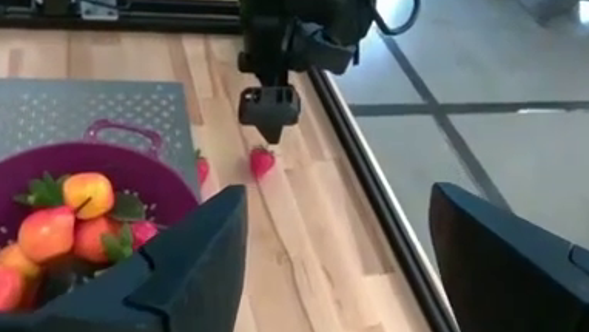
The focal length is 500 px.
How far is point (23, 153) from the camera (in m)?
0.319
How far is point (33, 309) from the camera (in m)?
0.285
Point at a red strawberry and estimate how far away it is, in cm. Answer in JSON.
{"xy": [262, 158], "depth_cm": 62.0}
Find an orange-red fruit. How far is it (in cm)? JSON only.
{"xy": [87, 189], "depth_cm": 30.6}
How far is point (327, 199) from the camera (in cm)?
63.3
